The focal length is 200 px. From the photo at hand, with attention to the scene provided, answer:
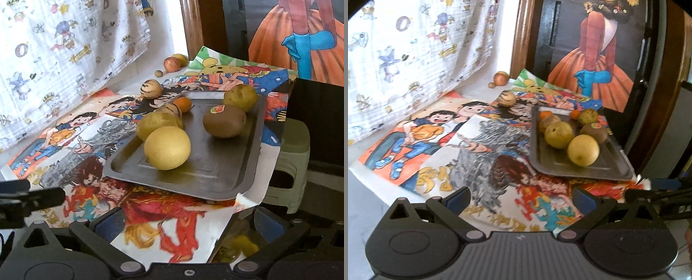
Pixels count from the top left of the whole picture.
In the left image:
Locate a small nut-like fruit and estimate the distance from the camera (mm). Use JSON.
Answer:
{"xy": [158, 73], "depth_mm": 686}

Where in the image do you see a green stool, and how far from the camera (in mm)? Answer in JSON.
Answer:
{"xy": [292, 164], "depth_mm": 674}

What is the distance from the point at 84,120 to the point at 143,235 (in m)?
0.425

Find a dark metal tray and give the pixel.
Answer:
(214,188)

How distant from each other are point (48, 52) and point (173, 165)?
433 millimetres

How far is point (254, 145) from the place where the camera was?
0.803 ft

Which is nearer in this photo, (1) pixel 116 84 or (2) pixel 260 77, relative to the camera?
(2) pixel 260 77

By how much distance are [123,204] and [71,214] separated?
0.073 metres

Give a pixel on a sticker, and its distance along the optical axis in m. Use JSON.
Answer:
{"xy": [217, 109], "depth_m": 0.276}

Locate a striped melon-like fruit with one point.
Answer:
(173, 109)

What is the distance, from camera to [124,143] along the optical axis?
317mm

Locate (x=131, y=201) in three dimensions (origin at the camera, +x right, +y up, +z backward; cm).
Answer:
(-4.9, -7.1, -22.5)

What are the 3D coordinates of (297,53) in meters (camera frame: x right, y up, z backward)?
(0.543, 0.404, -0.705)

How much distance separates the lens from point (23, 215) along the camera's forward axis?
12.0 cm

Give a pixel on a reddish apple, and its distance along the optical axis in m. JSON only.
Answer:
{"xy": [172, 65], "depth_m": 0.698}

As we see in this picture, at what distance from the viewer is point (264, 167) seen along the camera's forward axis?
0.224 metres

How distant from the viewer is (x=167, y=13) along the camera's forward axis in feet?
2.307

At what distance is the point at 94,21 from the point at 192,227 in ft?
1.868

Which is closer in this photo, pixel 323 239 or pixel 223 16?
pixel 323 239

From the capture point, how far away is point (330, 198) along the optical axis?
771 mm

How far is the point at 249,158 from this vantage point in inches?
8.88

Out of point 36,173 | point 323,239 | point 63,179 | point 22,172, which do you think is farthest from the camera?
point 22,172

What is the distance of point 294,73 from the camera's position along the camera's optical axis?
541 mm
